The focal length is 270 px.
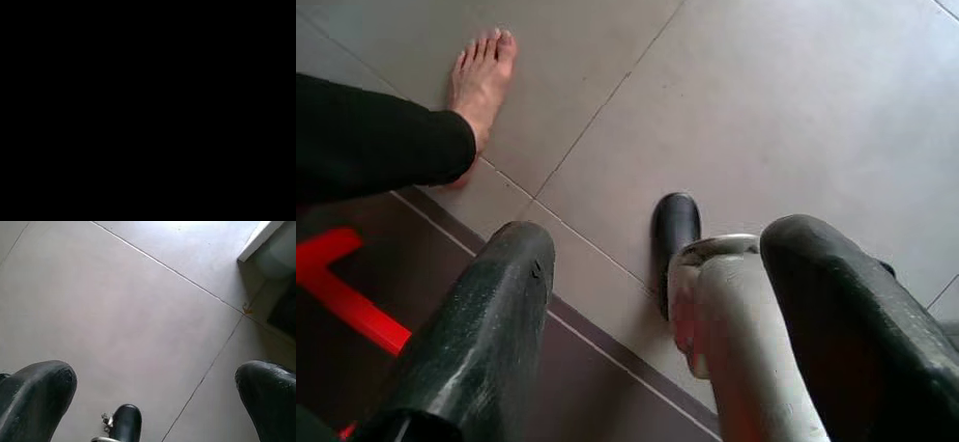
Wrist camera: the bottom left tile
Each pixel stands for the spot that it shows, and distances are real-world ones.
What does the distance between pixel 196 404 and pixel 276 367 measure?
596 mm

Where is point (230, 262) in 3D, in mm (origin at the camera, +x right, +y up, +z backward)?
(194, 163, -672)

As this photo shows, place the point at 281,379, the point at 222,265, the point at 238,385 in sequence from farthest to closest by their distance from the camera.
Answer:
the point at 222,265 → the point at 238,385 → the point at 281,379

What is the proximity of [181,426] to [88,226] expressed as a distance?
0.546m

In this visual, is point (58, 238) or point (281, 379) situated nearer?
point (281, 379)

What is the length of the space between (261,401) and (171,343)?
0.577 meters

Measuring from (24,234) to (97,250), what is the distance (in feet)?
0.656

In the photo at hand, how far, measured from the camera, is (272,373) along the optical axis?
85mm

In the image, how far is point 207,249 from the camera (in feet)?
2.220

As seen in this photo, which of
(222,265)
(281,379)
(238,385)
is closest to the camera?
(281,379)

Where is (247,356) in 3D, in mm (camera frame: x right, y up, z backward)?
(233, -61, -653)

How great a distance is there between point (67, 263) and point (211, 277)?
0.358m

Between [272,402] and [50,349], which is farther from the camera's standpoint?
[50,349]

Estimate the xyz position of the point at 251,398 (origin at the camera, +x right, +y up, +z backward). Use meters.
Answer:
(0.035, -0.023, -0.094)

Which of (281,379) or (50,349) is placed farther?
(50,349)

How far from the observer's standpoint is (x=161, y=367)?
0.663 metres

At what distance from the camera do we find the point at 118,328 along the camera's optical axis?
67.1cm

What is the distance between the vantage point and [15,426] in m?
0.059

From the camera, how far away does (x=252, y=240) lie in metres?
0.599

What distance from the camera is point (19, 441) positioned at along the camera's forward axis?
0.199 ft

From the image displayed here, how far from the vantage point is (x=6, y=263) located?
27.66 inches

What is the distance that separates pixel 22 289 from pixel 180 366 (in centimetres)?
44.5

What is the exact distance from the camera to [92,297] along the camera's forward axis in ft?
2.228
